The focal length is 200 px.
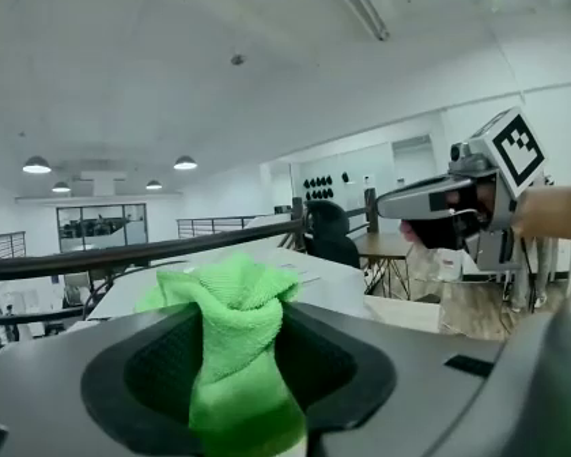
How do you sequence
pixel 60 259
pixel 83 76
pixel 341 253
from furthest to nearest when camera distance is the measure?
1. pixel 83 76
2. pixel 341 253
3. pixel 60 259

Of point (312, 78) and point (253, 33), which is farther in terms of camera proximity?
point (312, 78)

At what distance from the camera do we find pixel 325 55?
2.927 meters

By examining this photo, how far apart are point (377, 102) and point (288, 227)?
260.4cm

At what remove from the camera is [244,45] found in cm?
242.2

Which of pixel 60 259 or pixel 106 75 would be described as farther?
pixel 106 75

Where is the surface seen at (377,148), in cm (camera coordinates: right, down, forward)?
(223.5, -180.0, 462.9)

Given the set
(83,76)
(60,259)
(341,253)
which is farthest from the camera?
(83,76)

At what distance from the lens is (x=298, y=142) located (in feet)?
11.904

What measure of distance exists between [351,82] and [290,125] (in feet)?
4.383

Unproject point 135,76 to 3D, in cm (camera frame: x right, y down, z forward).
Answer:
(-252.9, -266.7, 234.8)

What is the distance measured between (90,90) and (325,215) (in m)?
4.577

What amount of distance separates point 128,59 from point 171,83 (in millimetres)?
978

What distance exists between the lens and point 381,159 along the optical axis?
4.639 meters

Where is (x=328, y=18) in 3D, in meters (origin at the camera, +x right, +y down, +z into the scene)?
(0.820, -2.932, 2.109)

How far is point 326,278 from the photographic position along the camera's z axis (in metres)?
0.385

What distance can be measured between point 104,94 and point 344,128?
4.566 m

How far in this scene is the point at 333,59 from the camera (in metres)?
2.863

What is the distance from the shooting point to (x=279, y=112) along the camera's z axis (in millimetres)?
3694

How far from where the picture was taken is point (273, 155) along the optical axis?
3.993 meters

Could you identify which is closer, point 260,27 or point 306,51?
point 260,27

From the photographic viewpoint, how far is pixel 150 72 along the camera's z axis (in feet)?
7.885

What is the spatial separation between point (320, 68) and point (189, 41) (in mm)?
2257
